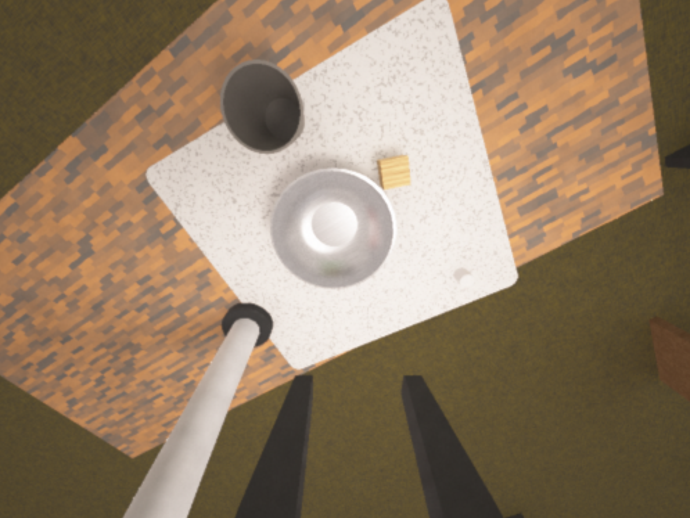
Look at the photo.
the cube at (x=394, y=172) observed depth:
36 centimeters
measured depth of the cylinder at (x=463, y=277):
43 centimeters
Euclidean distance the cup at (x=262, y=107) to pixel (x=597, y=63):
44 centimeters
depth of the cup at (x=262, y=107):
34 centimeters
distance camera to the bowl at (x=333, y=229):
42 centimeters
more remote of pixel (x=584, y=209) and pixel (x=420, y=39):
pixel (x=584, y=209)
